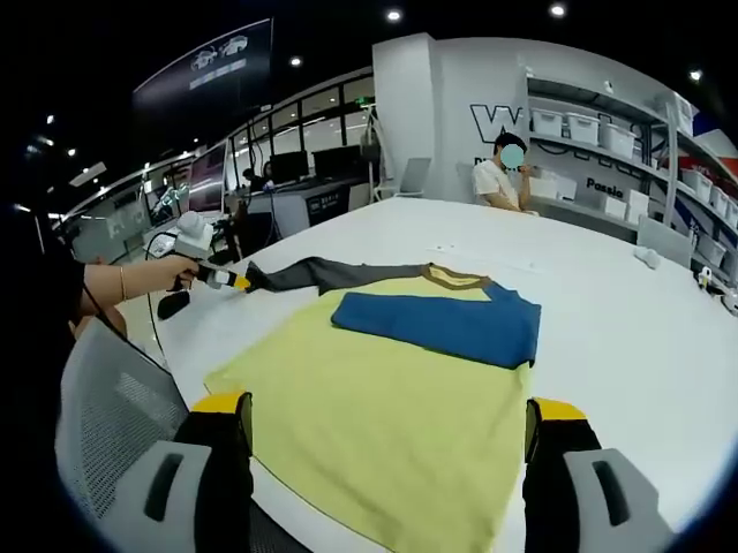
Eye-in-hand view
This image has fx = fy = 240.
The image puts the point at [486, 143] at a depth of 209.0cm.
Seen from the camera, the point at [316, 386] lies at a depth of 25.3cm.
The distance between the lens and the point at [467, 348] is 28.4cm.
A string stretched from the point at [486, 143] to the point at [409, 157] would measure 85.6cm.
